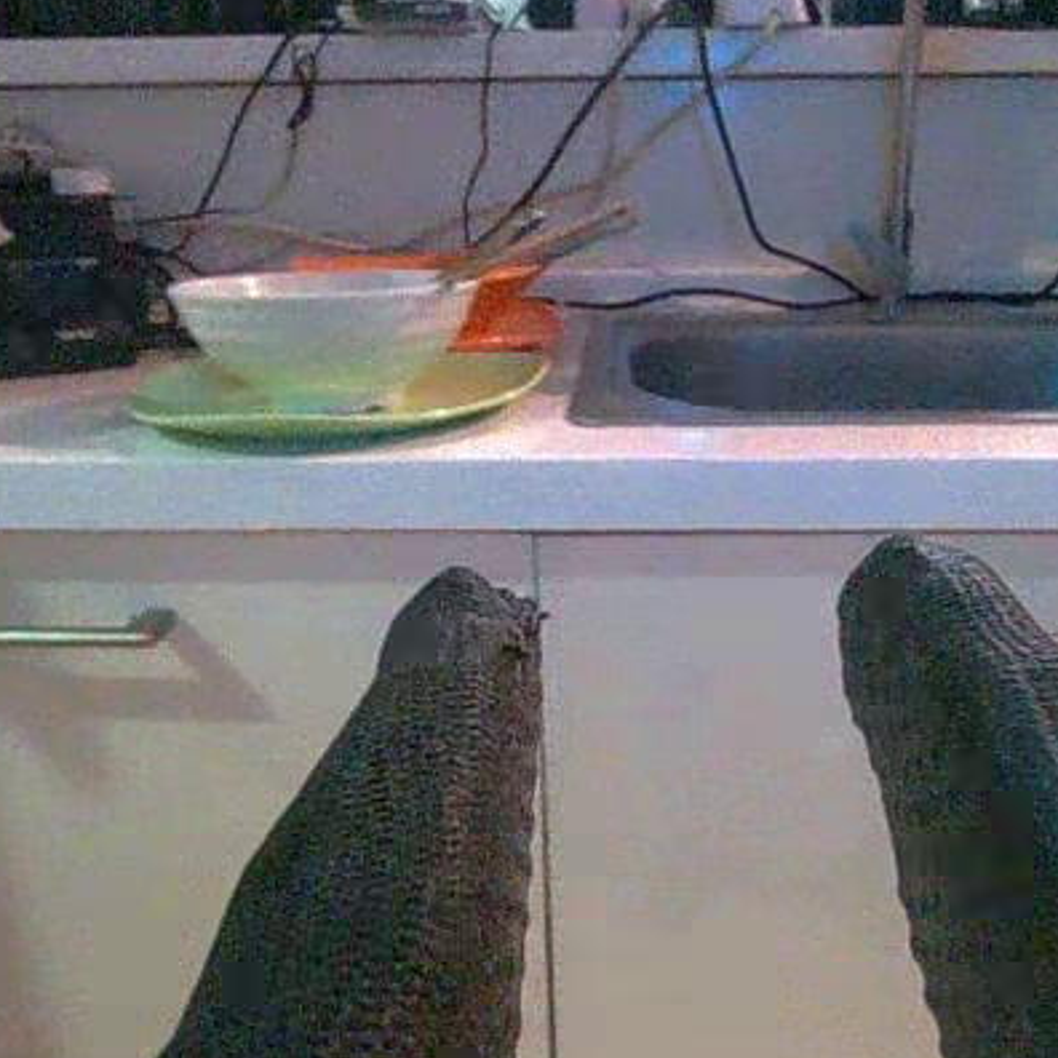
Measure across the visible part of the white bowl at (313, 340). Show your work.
Physical size: about 12.2 cm
Endpoints: (196, 340), (450, 340)
Size in pixels = 450 - 196 = 254 px
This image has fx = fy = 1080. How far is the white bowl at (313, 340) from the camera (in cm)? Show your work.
Distance from the camera = focal length * physical size / size in pixels = 1080 * 12.2 / 254 = 51.9 cm
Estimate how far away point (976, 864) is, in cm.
7.2
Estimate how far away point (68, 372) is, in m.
0.712
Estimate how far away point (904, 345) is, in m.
0.863
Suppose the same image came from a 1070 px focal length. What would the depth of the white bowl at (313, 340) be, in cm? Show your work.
Distance from the camera = focal length * physical size / size in pixels = 1070 * 12.2 / 254 = 51.4 cm
